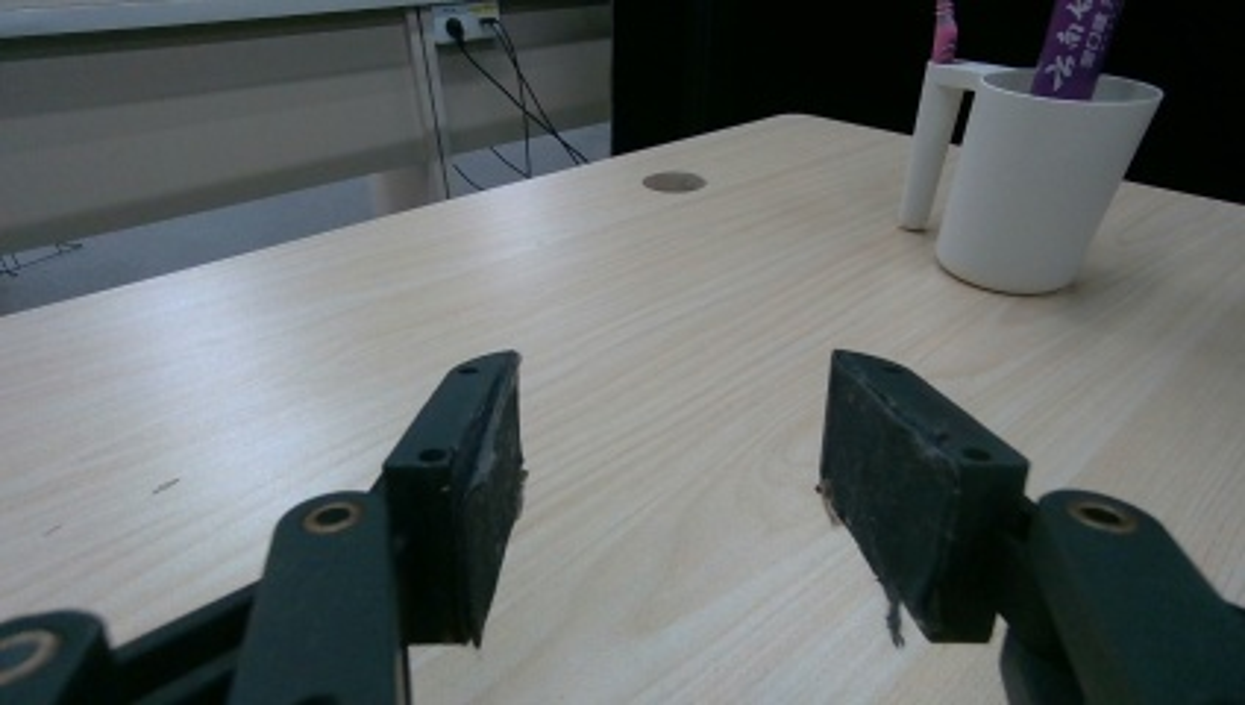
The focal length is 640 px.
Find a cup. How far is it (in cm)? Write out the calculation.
Pixel: (1049, 151)
Opposite edges: (1011, 293), (1040, 98)
Size in the image = sqrt((1040 - 1011)^2 + (293 - 98)^2) = 197 px
Actual size ≈ 9.5 cm
Distance from the camera = focal length * actual size / size in the image = 640 * 9.5 / 197 = 30.9 cm
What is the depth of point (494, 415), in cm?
8.6
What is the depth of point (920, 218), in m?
0.393
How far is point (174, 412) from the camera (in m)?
0.262
